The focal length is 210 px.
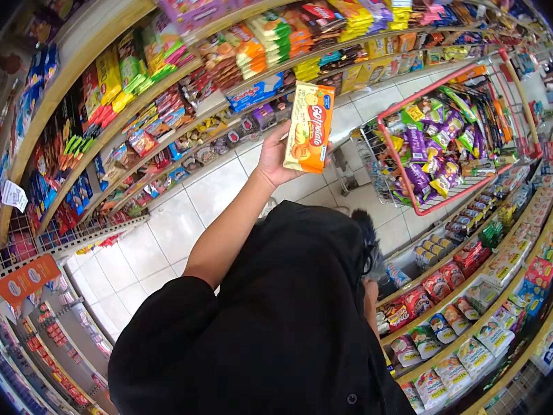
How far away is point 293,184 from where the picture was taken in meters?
1.190

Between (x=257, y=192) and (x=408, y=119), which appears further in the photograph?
(x=408, y=119)

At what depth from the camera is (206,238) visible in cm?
34.5

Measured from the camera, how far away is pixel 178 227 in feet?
4.167

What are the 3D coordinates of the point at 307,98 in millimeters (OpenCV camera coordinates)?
(52, -184, 324)

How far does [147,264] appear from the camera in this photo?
1.297 m

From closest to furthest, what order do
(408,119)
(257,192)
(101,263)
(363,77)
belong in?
(257,192)
(408,119)
(363,77)
(101,263)

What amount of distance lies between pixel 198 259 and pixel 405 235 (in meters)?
1.344

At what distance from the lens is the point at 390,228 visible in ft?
4.196

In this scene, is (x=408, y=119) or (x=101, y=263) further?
(x=101, y=263)

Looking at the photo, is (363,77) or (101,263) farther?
(101,263)

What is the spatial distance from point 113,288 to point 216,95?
1927 millimetres

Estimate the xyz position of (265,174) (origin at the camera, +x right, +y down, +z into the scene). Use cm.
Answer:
(-1.9, -5.9, 37.9)

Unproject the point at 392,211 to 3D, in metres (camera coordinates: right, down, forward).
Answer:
(0.749, 0.023, 1.232)

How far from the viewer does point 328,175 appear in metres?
1.197

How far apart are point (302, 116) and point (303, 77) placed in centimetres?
50.0

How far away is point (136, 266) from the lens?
1.283 metres

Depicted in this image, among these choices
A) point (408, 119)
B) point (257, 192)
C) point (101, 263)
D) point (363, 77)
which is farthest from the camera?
point (101, 263)

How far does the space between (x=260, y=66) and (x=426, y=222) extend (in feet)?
4.540

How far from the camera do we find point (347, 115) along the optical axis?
3.736 feet

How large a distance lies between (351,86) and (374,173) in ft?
1.880

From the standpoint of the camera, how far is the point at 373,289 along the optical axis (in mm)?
566

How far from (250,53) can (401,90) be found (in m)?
1.324
